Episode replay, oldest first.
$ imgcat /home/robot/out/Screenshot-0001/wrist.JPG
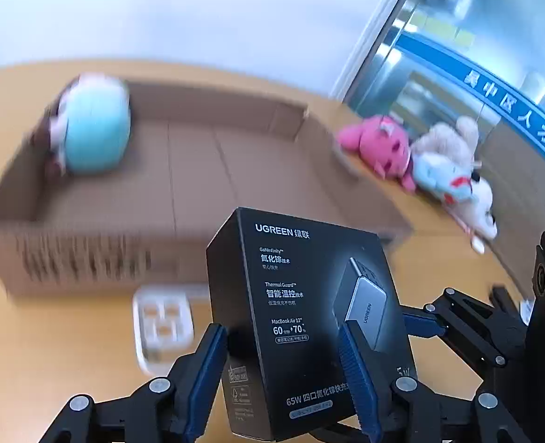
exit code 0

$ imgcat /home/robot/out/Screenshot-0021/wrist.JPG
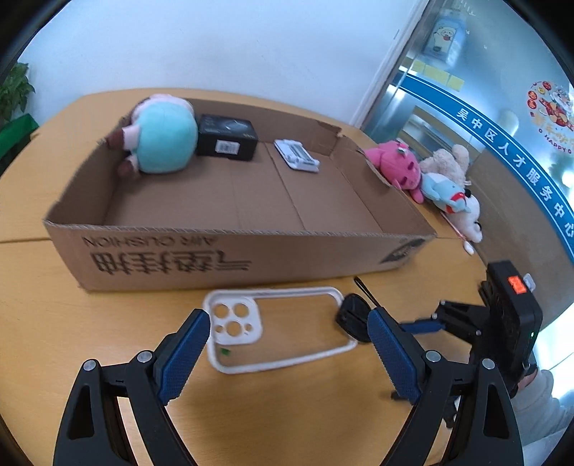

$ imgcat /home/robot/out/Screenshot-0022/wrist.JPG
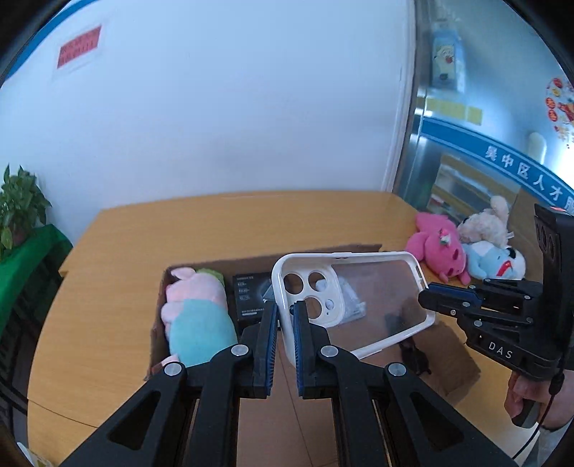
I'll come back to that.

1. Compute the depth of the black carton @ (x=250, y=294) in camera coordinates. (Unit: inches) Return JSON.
{"answer_in": 14.2}
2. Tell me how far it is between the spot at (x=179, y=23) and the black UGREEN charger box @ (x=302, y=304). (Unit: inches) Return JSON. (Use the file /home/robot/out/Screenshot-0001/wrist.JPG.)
{"answer_in": 38.2}
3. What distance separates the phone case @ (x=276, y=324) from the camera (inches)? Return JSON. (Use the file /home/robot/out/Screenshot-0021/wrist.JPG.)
{"answer_in": 8.0}
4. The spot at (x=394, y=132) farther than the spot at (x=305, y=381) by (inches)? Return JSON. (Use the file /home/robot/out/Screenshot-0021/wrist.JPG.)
{"answer_in": 30.3}
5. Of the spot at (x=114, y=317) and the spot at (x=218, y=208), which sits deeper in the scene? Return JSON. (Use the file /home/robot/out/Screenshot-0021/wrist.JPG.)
{"answer": "spot at (x=218, y=208)"}
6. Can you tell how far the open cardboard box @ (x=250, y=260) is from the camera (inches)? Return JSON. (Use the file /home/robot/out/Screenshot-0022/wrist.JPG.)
{"answer_in": 15.5}
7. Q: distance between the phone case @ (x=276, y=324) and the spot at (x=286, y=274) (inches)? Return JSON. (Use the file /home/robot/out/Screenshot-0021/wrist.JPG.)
{"answer_in": 2.0}
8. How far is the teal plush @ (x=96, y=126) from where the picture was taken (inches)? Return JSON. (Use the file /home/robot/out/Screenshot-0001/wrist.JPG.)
{"answer_in": 10.5}
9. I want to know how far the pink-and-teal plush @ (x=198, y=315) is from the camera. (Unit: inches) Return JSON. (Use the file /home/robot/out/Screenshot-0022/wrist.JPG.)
{"answer_in": 10.0}
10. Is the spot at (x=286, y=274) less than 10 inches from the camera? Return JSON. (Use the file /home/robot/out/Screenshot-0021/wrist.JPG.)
{"answer": true}
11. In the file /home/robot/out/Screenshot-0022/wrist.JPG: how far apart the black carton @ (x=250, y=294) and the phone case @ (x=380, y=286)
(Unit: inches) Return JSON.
{"answer_in": 9.8}
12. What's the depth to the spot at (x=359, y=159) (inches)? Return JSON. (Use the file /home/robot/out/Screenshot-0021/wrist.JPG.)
{"answer_in": 16.9}
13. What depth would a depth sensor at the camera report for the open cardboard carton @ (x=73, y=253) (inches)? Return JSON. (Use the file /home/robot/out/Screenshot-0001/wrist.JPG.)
{"answer_in": 6.8}
